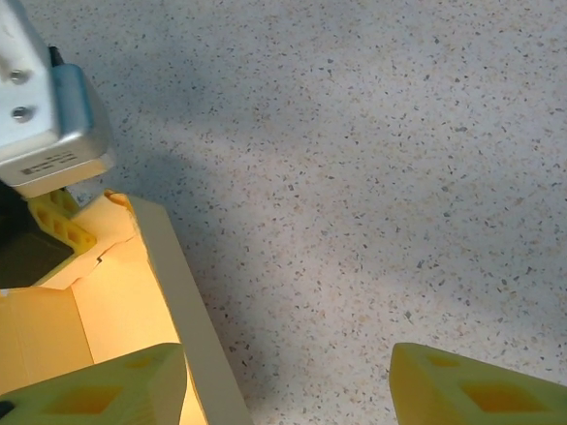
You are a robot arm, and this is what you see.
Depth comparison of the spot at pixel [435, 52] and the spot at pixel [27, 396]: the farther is the spot at pixel [435, 52].
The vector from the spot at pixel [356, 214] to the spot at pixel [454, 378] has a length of 0.18m.
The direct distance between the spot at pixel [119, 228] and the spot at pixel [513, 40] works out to 0.30m.
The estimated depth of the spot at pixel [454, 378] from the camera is 0.07m.
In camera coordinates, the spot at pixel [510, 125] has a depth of 0.25m.
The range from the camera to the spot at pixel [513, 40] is 0.27m.
